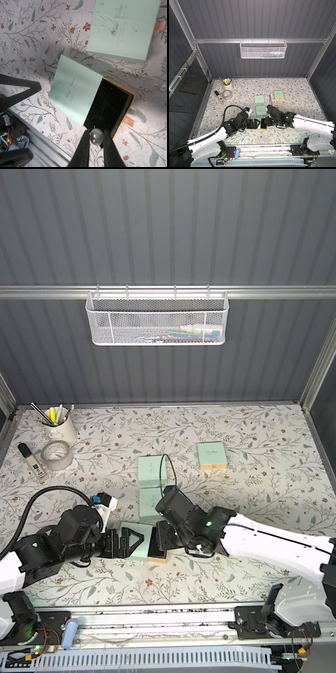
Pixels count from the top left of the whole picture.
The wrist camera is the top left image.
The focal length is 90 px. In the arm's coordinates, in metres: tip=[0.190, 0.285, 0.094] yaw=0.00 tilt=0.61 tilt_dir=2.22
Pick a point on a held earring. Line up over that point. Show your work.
Held earring: pixel (96, 137)
Where the gripper would land: (98, 135)
Offset right in the picture ≈ 0.002 m
Offset up in the picture ≈ 0.004 m
Picture right, in the arm's axes = (cos(yaw), sin(yaw)) = (cos(0.00), sin(0.00)) = (1.000, 0.000)
Picture up, in the arm's axes = (-sin(yaw), cos(yaw)) = (0.000, 1.000)
Move = offset right × picture right + offset up × picture up = 0.002 × (1.000, 0.000) + 0.004 × (0.000, 1.000) = (0.002, 0.004) m
Goal = tip + move = (0.190, 0.285) + (0.002, 0.004) = (0.192, 0.289) m
Length of the move = √(0.002² + 0.004²) = 0.004 m
Already lined up (within 0.02 m)? 0.004 < 0.02, so yes
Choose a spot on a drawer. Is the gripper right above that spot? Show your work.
Drawer: pixel (108, 107)
Where the gripper would land: (98, 135)
Offset right in the picture ≈ -0.005 m (measured parallel to the ground, though from here the point appears right of the landing spot)
Offset up in the picture ≈ 0.016 m
Picture right, in the arm's axes = (cos(yaw), sin(yaw)) = (cos(0.00), sin(0.00)) = (1.000, 0.000)
Picture up, in the arm's axes = (-sin(yaw), cos(yaw)) = (0.000, 1.000)
Move = offset right × picture right + offset up × picture up = -0.005 × (1.000, 0.000) + 0.016 × (0.000, 1.000) = (-0.005, 0.016) m
Goal = tip + move = (0.190, 0.285) + (-0.005, 0.016) = (0.185, 0.301) m
Length of the move = √((-0.005)² + 0.016²) = 0.017 m
Lined up (within 0.02 m)? 0.017 < 0.02, so yes
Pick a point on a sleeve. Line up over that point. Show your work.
Sleeve: pixel (75, 89)
Where the gripper would land: (98, 135)
Offset right in the picture ≈ -0.066 m
Offset up in the picture ≈ 0.039 m
Picture right, in the arm's axes = (cos(yaw), sin(yaw)) = (cos(0.00), sin(0.00)) = (1.000, 0.000)
Picture up, in the arm's axes = (-sin(yaw), cos(yaw)) = (0.000, 1.000)
Move = offset right × picture right + offset up × picture up = -0.066 × (1.000, 0.000) + 0.039 × (0.000, 1.000) = (-0.066, 0.039) m
Goal = tip + move = (0.190, 0.285) + (-0.066, 0.039) = (0.124, 0.324) m
Length of the move = √((-0.066)² + 0.039²) = 0.077 m
Already lined up (within 0.02 m)? 0.077 ≥ 0.02, so no
